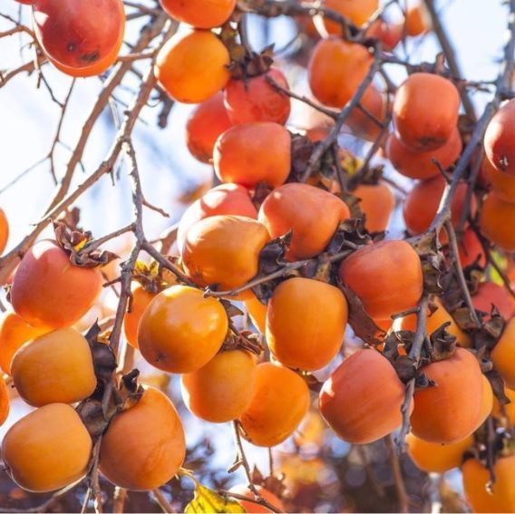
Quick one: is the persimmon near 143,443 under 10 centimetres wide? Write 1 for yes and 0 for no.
1
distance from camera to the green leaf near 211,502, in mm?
Approximately 1143 millimetres.
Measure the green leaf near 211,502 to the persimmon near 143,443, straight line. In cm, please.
Approximately 17.9 centimetres.
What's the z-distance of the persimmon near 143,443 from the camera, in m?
Approximately 0.983 metres.
